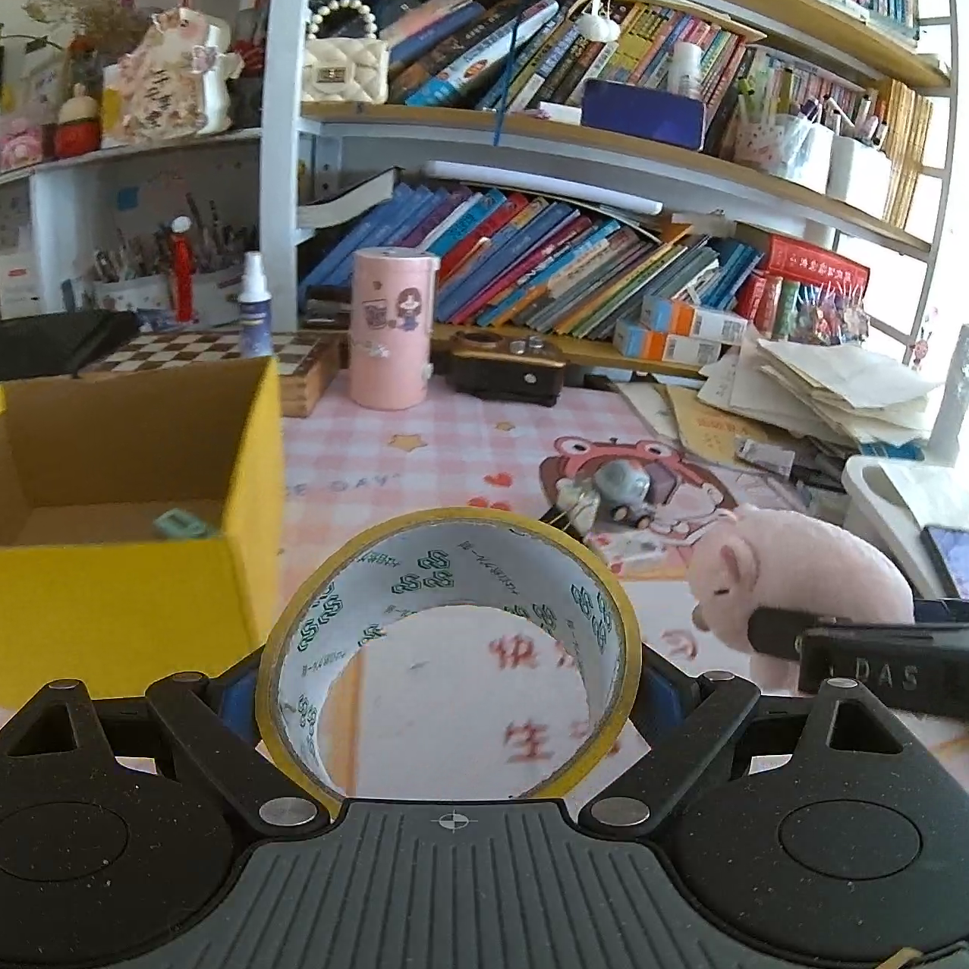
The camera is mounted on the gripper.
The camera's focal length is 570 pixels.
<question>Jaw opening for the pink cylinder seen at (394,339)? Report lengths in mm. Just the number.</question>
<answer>83</answer>
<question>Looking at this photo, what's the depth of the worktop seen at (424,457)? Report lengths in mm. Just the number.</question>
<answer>503</answer>
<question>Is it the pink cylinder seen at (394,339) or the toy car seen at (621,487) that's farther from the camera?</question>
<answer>pink cylinder</answer>
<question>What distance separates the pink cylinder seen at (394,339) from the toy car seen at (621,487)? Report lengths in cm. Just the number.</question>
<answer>26.8</answer>
